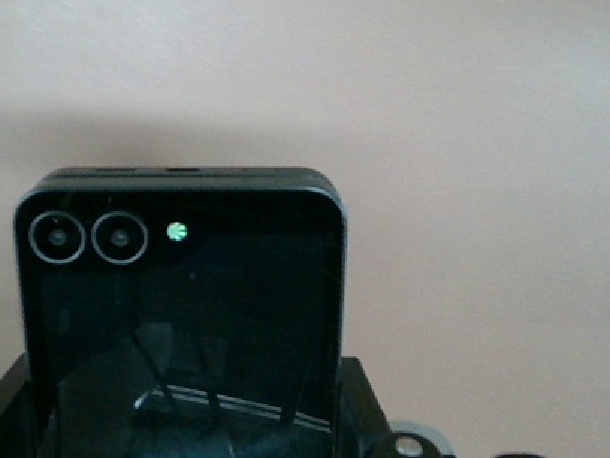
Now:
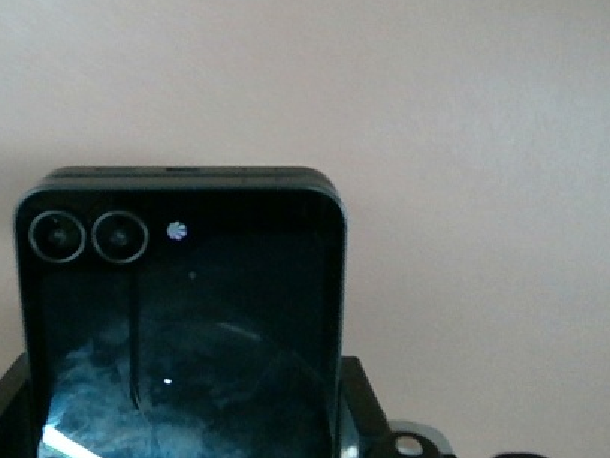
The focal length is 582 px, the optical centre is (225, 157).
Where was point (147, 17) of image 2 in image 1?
[542, 123]
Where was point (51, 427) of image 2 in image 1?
moved
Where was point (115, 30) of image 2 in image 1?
[524, 135]
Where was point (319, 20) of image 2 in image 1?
out of view
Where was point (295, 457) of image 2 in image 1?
moved
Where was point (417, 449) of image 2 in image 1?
on the gripper
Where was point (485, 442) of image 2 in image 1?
out of view
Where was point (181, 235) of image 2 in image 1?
moved
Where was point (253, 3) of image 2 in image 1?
[608, 102]
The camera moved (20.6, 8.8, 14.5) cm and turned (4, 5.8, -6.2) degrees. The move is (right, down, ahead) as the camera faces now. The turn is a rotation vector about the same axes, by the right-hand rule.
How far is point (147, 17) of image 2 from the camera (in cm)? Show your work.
Same point in image 1: (542, 123)
Lens distortion: small
Corrected for the turn = (542, 123) rotated by (-4, -5.8, 6.2) degrees = (469, 194)
Disparity in x = 469 - 147 = 322 px
Pixels from centre = 469 - 225 = 244 px
Depth = (focal length * move right - pixels from centre * move ahead) / disparity = (582 * 20.6 - 244 * 14.5) / 322 = (11989.2 - 3538) / 322 = 8451.2 / 322 = 26.2 cm
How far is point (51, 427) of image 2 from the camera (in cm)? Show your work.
Same point in image 1: it moved, so can't triangulate
Depth ~ 13.3 cm
